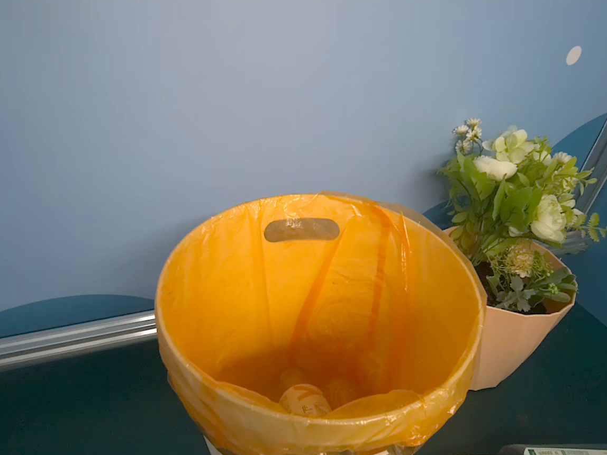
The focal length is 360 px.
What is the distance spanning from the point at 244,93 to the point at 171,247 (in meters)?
0.223

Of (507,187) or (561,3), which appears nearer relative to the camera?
(507,187)

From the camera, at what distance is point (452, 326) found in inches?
11.78

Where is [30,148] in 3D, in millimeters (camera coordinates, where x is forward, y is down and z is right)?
(390, -76, -289)

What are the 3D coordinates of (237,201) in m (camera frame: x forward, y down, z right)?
(0.501, -0.030, -0.092)

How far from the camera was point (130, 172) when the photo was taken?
1.430 feet

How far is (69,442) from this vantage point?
1.463ft

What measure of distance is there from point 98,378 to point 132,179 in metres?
0.299

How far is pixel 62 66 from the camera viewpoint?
0.364m

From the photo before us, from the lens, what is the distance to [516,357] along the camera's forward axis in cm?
48.4

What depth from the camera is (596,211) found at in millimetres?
712

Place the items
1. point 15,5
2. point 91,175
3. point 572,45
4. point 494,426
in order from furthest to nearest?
point 572,45
point 494,426
point 91,175
point 15,5

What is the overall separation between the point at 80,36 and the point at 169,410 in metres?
0.433

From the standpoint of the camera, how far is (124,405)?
1.612 feet

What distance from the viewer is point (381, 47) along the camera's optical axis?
18.11 inches

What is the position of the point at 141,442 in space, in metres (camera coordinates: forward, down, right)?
(0.451, 0.269, -0.217)

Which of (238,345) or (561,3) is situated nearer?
(238,345)

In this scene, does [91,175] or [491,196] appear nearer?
[91,175]

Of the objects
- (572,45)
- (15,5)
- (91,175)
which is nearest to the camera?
(15,5)

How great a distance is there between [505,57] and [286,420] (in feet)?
1.811

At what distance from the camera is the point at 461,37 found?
49.0cm

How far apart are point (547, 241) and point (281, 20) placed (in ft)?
1.306

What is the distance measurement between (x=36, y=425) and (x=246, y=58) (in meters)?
0.522
